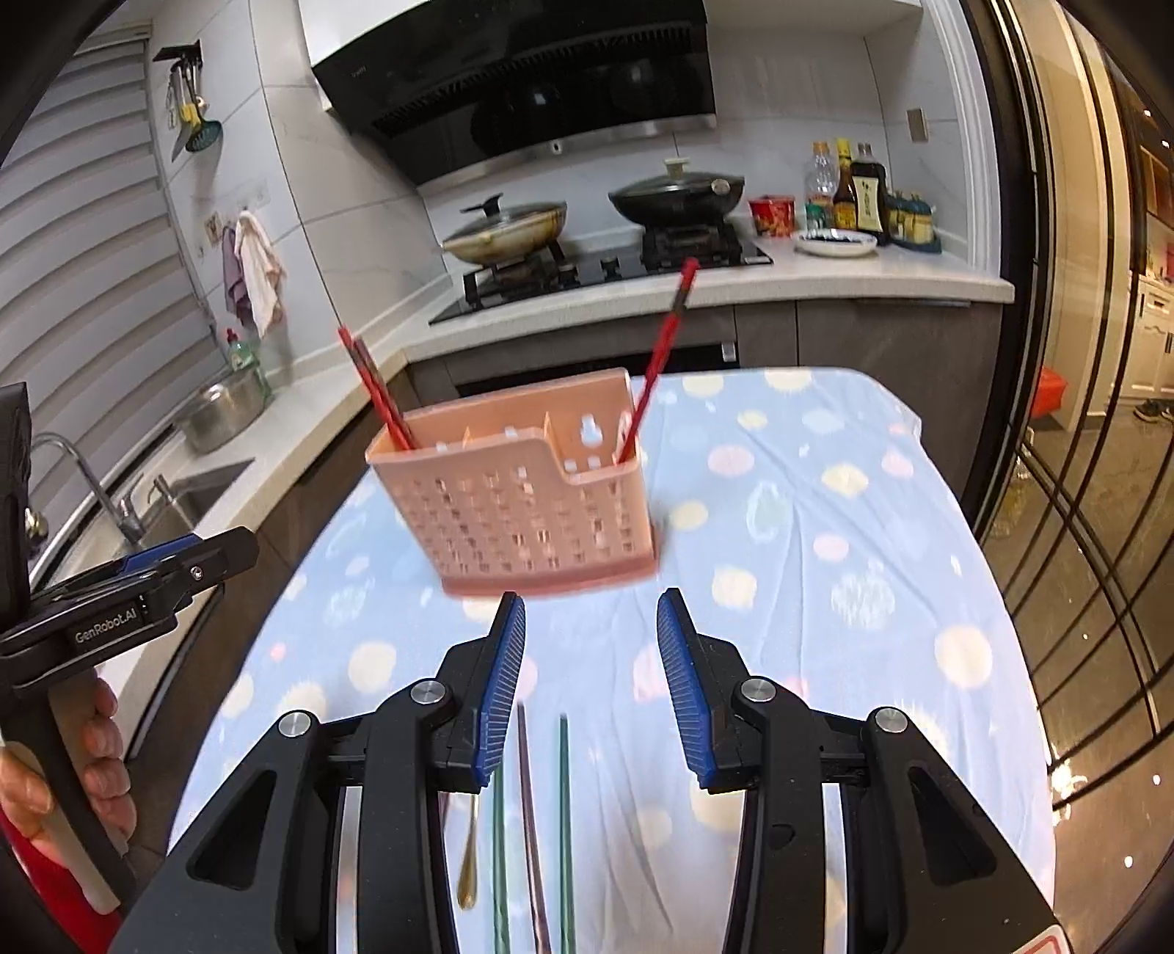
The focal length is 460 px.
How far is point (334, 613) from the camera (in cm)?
38.1
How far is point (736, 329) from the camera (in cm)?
77.0
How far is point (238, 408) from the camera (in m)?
0.777
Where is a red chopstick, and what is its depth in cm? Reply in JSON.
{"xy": [690, 266], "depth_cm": 26.2}
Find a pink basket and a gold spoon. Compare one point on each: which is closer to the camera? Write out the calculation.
Pink basket: at (511, 494), depth ≈ 29.2 cm
Gold spoon: at (470, 862), depth ≈ 19.6 cm
Compare the depths: 19.6 < 29.2
Answer: gold spoon
